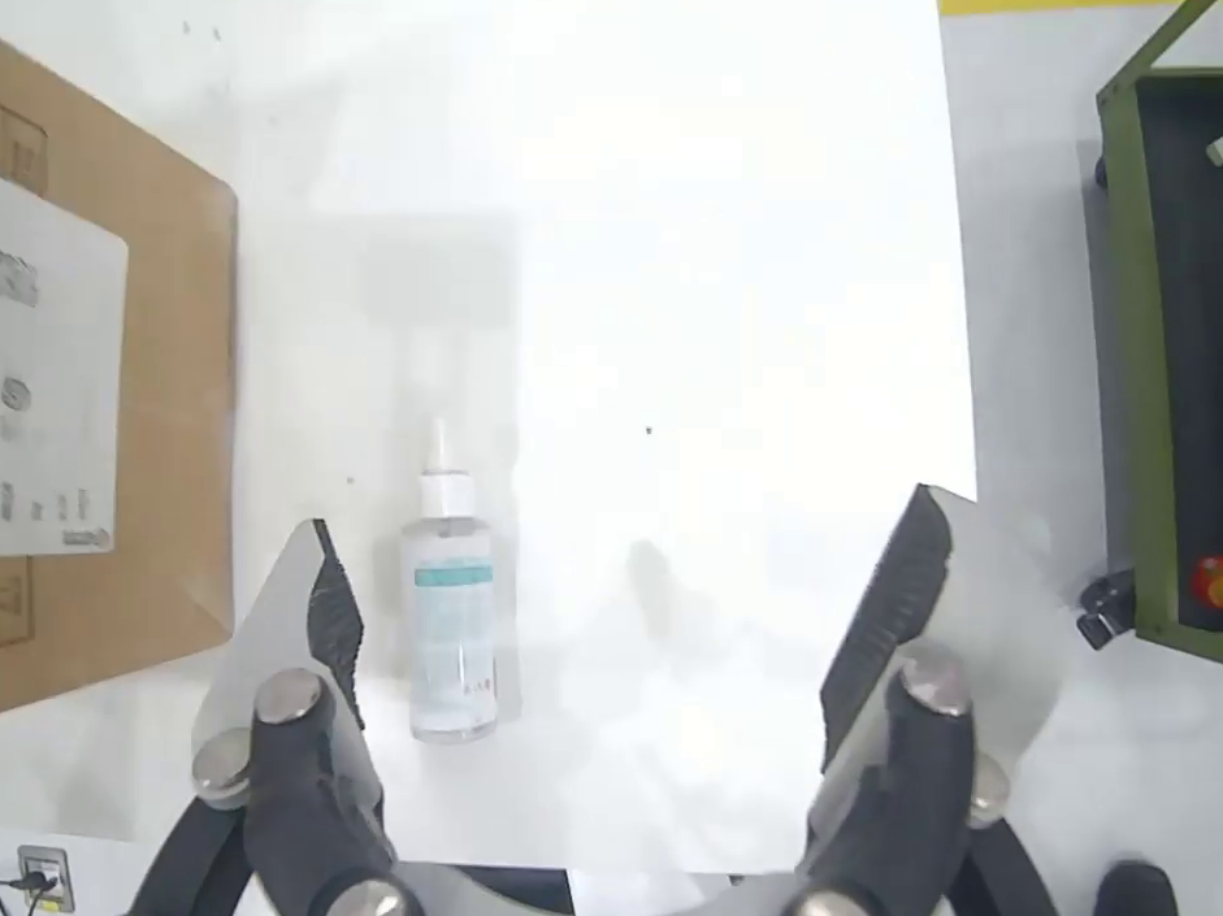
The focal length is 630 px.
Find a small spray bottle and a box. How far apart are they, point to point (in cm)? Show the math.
Small spray bottle: at (450, 545), depth ≈ 27.6 cm
Box: at (144, 591), depth ≈ 26.6 cm
Gap across the image ≈ 13.3 cm
Depth gap = 27.6 - 26.6 = 1.0 cm
Straight-line distance = √(gap across the image² + depth gap²) = √(13.3² + 1.0²) = 13.3 cm
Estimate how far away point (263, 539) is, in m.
0.318
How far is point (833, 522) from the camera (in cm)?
27.6
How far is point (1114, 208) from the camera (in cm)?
70.7
